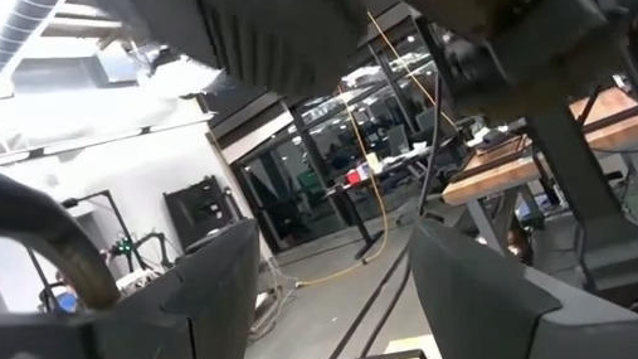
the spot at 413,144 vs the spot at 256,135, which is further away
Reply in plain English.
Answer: The spot at 256,135, I'd say.
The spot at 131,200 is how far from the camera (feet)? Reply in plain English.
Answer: It's 14 feet away.
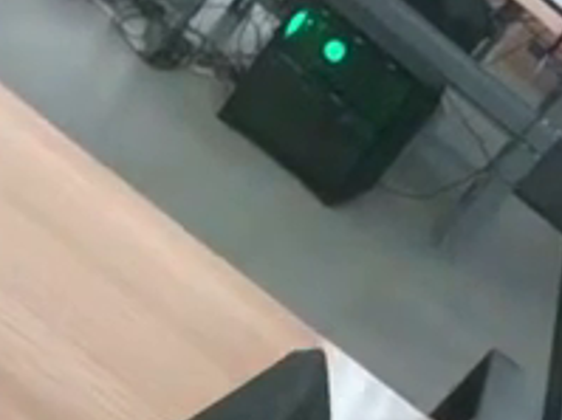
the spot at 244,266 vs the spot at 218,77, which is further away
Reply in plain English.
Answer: The spot at 218,77, I'd say.
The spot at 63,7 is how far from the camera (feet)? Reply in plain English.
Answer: It's 9 feet away.
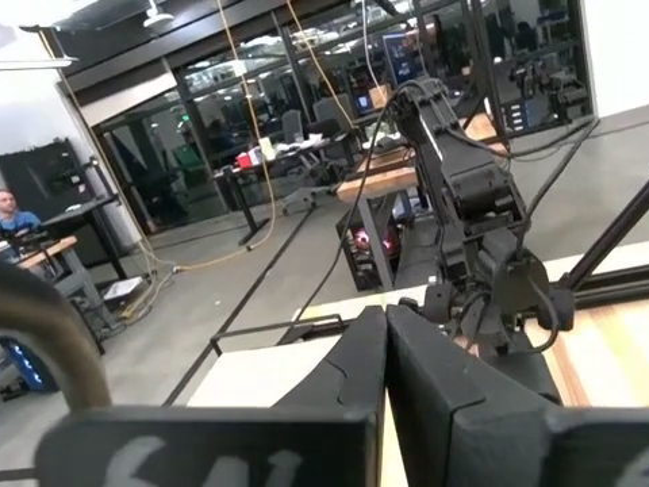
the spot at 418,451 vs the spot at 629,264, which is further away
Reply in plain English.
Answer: The spot at 629,264, I'd say.
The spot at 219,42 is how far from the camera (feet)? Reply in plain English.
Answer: It's 15 feet away.
